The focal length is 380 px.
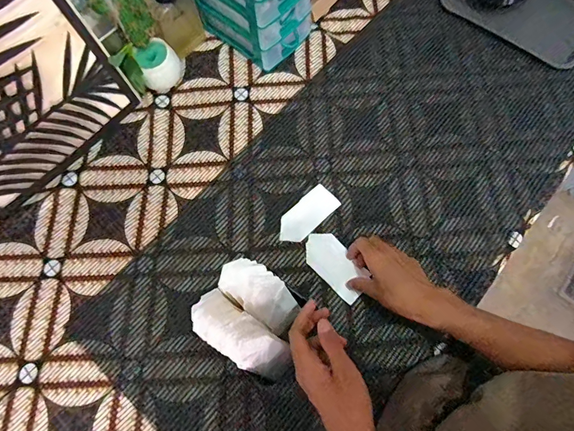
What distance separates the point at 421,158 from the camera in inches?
25.19

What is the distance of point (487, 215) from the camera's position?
599 millimetres

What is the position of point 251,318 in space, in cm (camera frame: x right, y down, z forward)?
(-4.4, 12.8, 47.6)

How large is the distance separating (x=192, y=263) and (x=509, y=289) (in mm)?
1262

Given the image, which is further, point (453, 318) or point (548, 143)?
point (548, 143)

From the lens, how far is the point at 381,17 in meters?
0.74

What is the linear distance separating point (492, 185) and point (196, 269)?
0.50m

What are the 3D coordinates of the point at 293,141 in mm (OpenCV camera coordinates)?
(12, -129, 666)

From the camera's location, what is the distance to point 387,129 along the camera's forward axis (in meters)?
0.66

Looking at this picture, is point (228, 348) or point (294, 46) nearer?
point (228, 348)

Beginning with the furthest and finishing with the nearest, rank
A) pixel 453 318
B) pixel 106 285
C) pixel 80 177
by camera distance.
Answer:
pixel 80 177 → pixel 106 285 → pixel 453 318

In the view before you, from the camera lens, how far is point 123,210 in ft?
2.12

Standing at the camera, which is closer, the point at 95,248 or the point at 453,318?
the point at 453,318

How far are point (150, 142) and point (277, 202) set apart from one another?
0.836ft

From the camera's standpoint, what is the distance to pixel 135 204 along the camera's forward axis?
64.7 cm

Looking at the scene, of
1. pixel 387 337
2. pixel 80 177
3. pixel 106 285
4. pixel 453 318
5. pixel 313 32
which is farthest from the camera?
pixel 313 32

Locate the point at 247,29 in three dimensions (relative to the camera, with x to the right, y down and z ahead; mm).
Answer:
(-68, -322, 664)

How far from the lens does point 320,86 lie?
27.68 inches

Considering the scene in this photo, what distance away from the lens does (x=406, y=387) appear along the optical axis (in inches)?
19.07

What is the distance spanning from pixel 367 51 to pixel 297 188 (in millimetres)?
313

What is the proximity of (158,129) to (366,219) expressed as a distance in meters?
0.40

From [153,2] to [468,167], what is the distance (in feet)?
1.94

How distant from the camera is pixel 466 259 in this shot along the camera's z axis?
1.879ft
